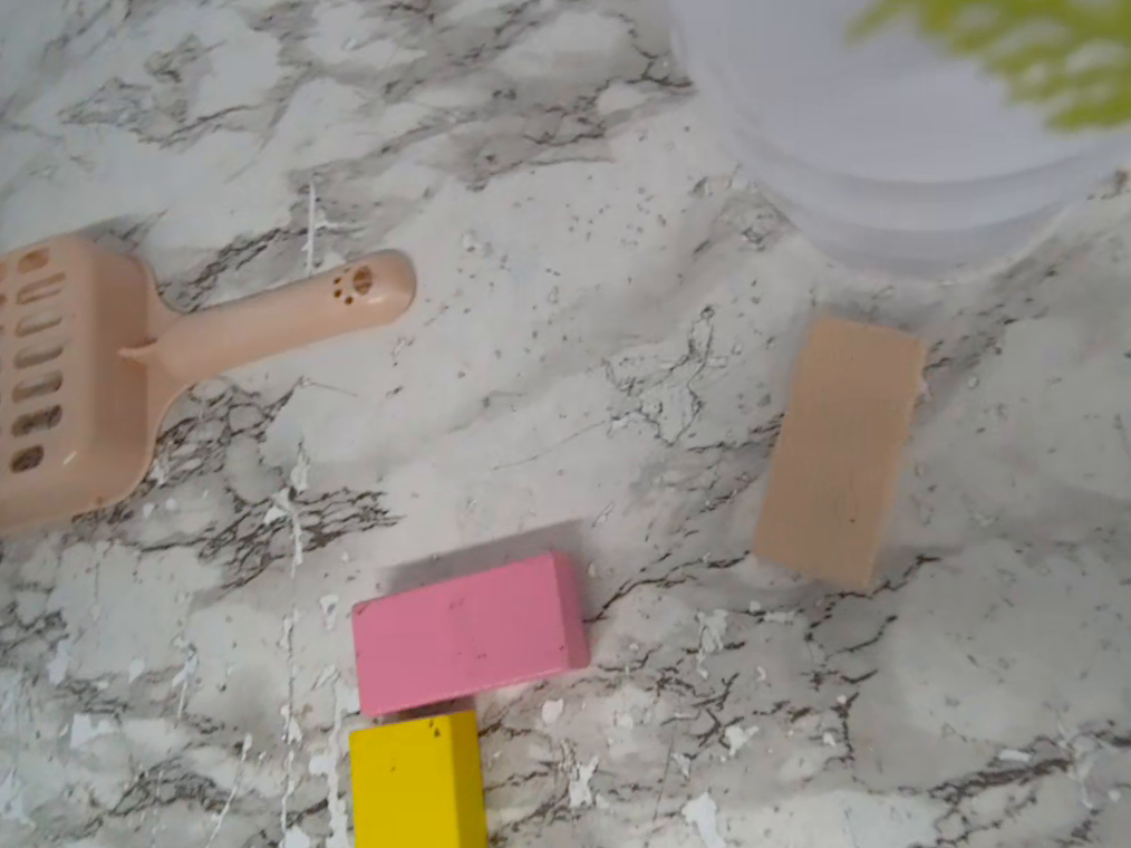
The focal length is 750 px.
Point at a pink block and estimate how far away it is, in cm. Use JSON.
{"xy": [483, 632], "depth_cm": 19.4}
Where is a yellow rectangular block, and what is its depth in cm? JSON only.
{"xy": [416, 762], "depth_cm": 19.2}
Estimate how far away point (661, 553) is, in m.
0.20
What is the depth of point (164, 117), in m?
0.28
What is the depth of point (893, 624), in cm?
18.7
